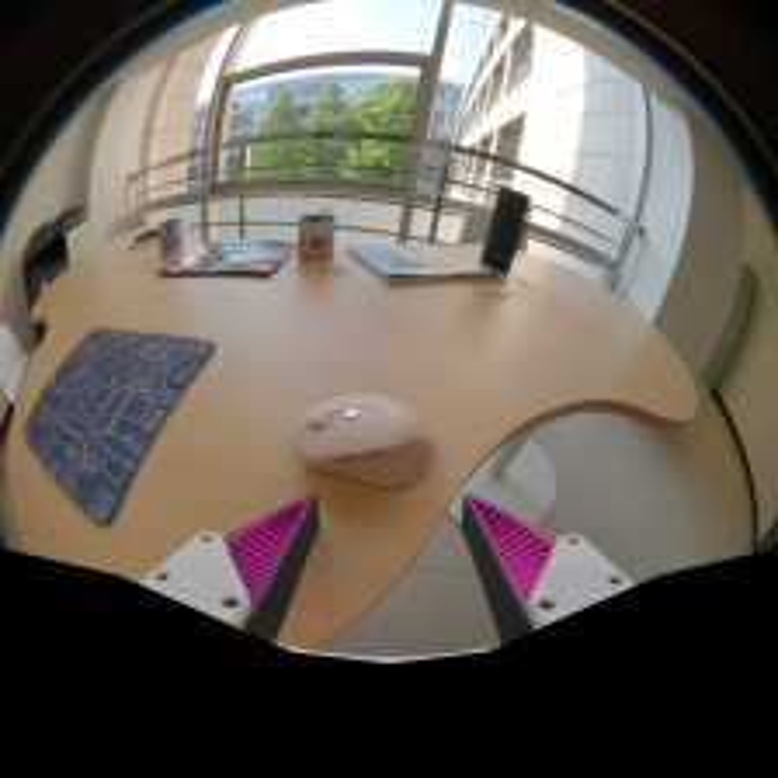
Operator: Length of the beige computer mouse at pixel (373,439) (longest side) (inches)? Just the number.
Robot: 4.1
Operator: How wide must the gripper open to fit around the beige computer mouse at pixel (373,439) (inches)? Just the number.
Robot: 2.5
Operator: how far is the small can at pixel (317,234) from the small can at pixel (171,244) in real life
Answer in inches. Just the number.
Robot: 17.3
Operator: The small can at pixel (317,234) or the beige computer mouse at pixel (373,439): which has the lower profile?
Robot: beige computer mouse
